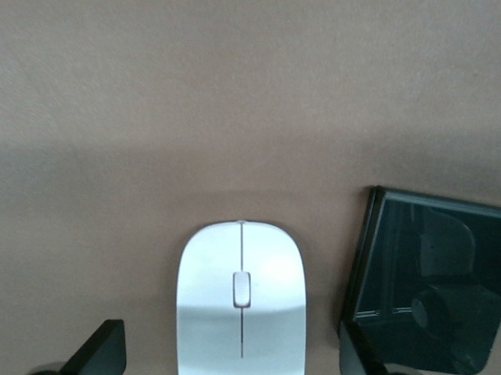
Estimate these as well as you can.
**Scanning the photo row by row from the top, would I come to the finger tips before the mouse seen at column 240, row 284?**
No.

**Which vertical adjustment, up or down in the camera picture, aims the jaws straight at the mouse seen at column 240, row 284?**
Up.

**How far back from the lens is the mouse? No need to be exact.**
Approximately 0.15 meters.

